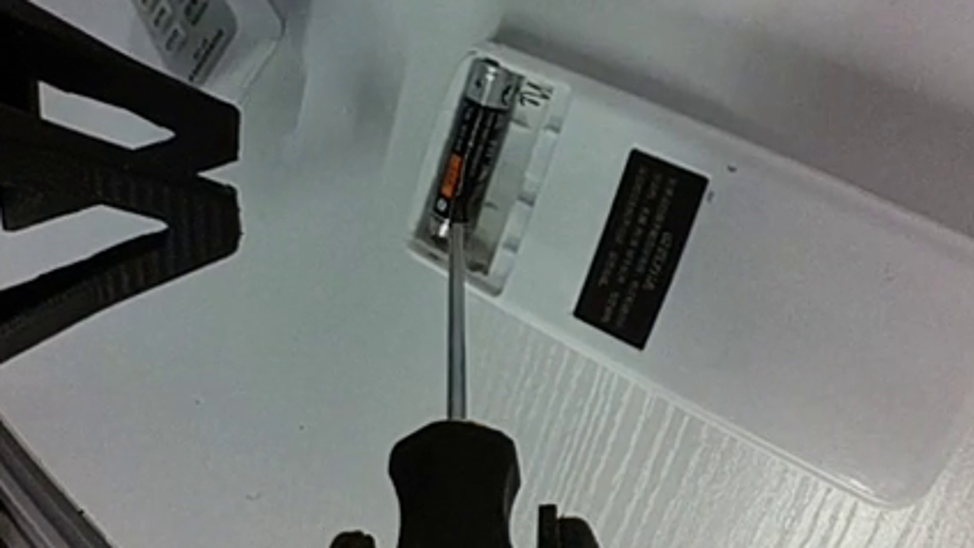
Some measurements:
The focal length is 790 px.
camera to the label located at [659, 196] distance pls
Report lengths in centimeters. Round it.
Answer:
That's 15 cm.
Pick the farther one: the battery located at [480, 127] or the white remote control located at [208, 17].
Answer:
The white remote control sits farther back.
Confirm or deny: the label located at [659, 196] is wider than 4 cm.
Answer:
No.
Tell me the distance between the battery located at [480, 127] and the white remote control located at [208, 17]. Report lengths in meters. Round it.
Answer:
It comes to 0.10 m.
